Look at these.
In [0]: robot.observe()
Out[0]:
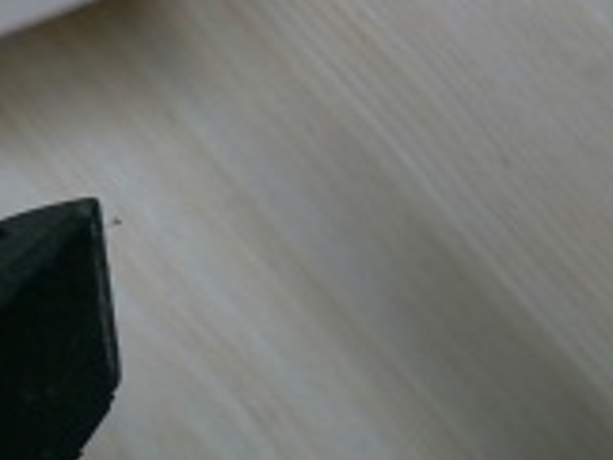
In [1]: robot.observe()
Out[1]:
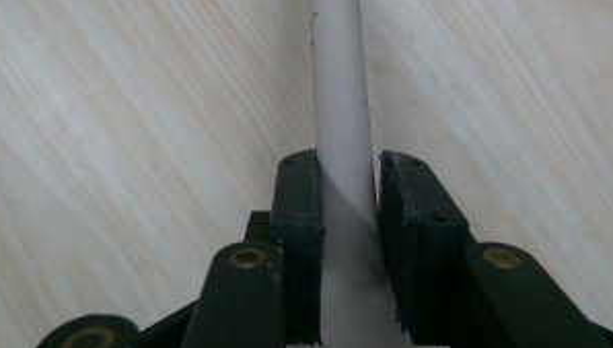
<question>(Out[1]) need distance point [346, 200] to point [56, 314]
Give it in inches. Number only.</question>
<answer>4.2</answer>
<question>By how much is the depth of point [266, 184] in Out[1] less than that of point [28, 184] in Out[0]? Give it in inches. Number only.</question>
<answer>1.8</answer>
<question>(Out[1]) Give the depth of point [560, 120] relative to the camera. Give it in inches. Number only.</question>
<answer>6.0</answer>
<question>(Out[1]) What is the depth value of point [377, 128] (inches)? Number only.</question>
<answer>5.8</answer>
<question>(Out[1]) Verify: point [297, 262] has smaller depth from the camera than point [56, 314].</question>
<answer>yes</answer>
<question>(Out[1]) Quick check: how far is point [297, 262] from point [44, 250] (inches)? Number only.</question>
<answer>4.0</answer>
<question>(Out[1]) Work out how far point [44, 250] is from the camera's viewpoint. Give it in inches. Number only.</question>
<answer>5.5</answer>
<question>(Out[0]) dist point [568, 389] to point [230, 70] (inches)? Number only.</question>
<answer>3.9</answer>
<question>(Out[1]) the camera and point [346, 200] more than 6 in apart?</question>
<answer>no</answer>
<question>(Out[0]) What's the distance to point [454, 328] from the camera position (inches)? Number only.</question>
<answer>6.7</answer>
